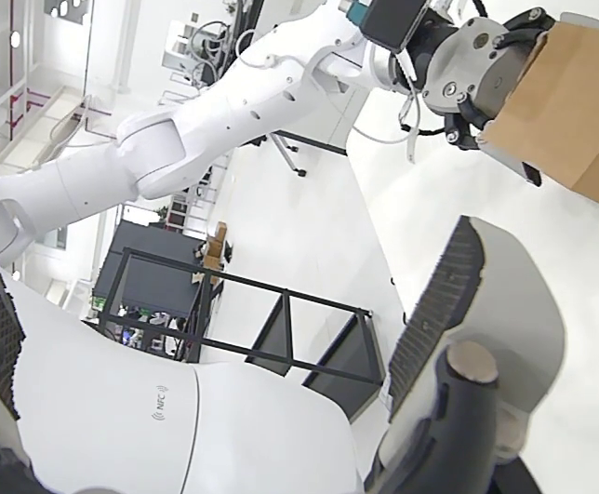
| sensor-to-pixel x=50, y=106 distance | 610cm. |
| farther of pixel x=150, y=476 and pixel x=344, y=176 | Pixel x=344, y=176. |
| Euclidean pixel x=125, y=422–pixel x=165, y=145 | 32cm. |
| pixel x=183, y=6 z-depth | 567cm. |
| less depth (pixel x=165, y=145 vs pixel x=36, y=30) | Pixel x=165, y=145. |
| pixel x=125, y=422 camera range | 40cm. |
